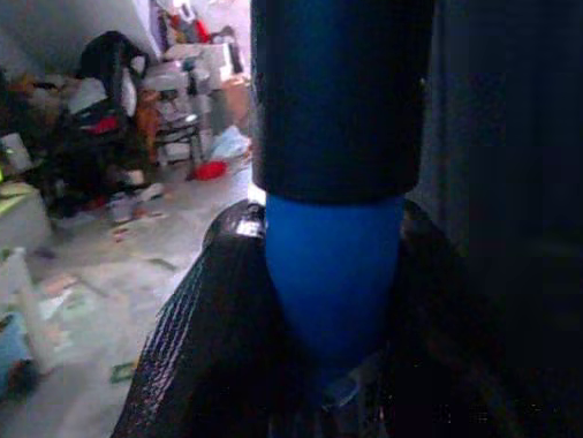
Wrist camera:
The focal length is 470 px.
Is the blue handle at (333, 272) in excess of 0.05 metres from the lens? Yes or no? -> yes
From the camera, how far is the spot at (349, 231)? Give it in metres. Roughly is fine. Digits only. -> 0.06
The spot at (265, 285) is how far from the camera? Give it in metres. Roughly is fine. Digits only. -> 0.07
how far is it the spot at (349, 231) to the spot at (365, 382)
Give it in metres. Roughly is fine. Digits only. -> 0.03
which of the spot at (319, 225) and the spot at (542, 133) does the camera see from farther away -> spot at (542, 133)
